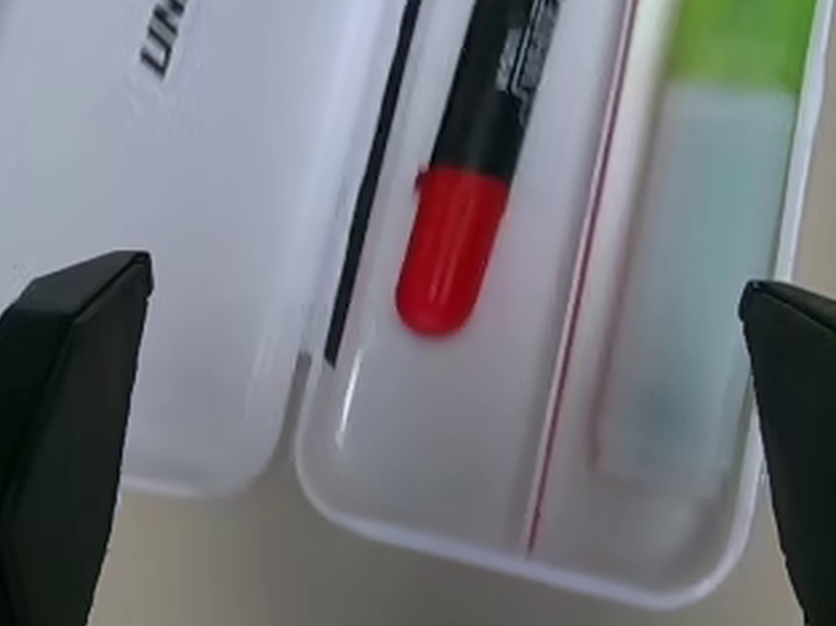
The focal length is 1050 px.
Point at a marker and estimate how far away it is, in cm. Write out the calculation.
Pixel: (464, 182)
Edge pixels: (463, 47), (542, 71)
Size in the image = sqrt((542 - 463)**2 + (71 - 47)**2) = 83 px
Real size ~ 1.7 cm
Depth = focal length * real size / size in the image = 1050 * 1.7 / 83 = 21.5 cm
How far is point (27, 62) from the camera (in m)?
0.18
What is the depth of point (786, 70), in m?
0.20
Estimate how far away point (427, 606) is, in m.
0.20
